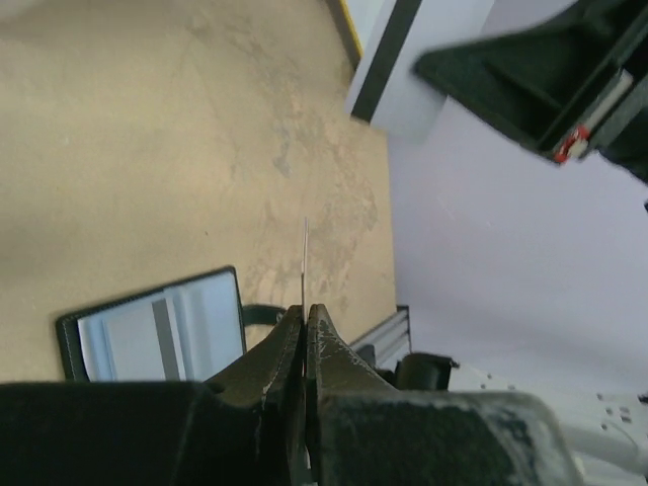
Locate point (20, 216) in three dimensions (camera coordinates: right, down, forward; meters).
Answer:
(-0.174, -0.017, 0.219)

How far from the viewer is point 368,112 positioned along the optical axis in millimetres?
226

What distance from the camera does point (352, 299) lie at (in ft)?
1.96

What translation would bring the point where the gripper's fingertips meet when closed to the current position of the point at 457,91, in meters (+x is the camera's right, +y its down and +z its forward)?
(0.079, -0.110, 0.067)

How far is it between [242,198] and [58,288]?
18.4 cm

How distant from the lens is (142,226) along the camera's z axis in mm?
286

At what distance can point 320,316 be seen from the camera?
0.13 metres

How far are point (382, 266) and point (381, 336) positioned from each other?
0.12 meters

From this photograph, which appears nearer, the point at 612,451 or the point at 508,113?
the point at 508,113

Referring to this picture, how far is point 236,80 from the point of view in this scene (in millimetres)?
381

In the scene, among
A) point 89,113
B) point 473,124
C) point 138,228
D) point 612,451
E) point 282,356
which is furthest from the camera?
point 473,124

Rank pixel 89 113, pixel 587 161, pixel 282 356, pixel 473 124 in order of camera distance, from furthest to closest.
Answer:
pixel 473 124
pixel 587 161
pixel 89 113
pixel 282 356

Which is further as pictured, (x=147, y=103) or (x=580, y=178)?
(x=580, y=178)

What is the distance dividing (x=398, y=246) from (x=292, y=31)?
1.475 feet

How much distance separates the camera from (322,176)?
1.729 ft

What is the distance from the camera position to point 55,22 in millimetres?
238

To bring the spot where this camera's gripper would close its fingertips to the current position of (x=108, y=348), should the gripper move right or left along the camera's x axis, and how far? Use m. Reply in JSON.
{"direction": "left", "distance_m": 0.133}

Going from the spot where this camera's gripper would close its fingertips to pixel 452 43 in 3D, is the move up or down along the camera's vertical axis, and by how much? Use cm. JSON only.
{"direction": "up", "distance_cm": 13.6}

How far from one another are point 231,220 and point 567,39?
285mm

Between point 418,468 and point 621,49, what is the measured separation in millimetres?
241

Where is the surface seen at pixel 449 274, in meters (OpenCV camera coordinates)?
(0.230, 0.054, 0.754)

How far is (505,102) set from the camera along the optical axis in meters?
0.22

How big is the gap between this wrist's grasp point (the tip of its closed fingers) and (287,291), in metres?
0.30

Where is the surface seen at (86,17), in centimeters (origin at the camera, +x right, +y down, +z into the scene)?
(-15.9, -15.0, 25.5)

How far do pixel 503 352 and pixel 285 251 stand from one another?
1.674 ft

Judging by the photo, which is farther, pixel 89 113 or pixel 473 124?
pixel 473 124

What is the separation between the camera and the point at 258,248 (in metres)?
0.40
